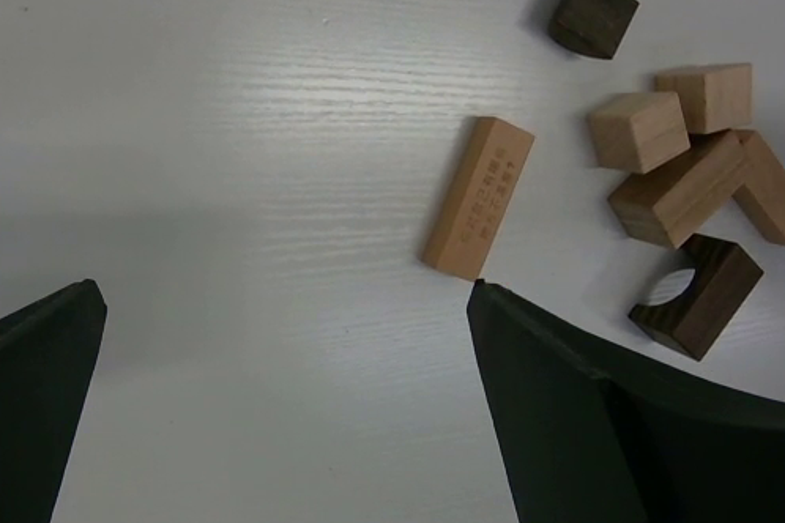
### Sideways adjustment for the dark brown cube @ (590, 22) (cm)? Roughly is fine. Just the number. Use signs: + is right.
14

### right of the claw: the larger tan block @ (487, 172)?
Yes.

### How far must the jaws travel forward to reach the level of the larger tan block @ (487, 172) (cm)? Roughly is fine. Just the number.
12

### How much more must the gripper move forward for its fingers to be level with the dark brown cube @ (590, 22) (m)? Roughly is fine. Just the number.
0.17

